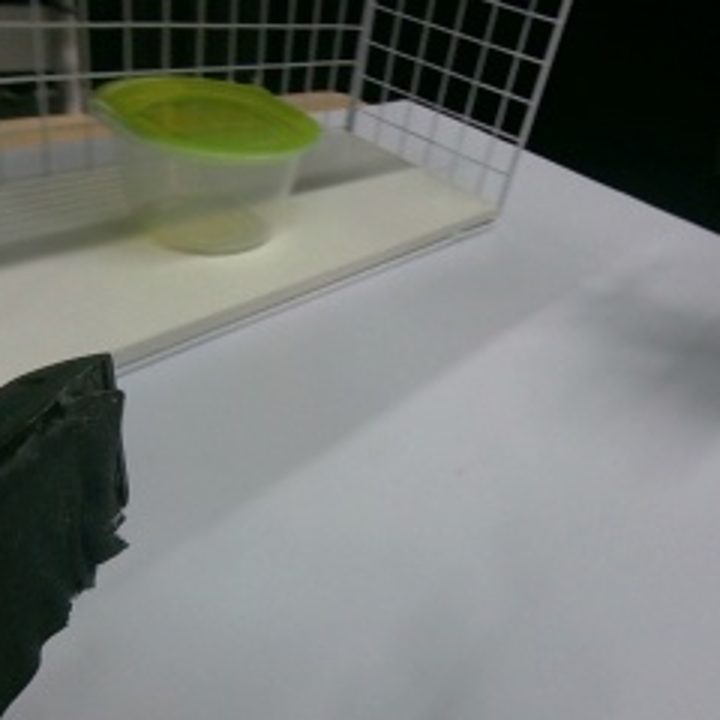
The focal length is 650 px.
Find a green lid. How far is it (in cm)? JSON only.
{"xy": [217, 118], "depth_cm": 34.3}
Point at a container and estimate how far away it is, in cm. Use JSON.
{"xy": [226, 166], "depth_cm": 29.8}
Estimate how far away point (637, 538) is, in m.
0.259
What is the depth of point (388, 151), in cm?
52.3
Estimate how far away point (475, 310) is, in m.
0.378
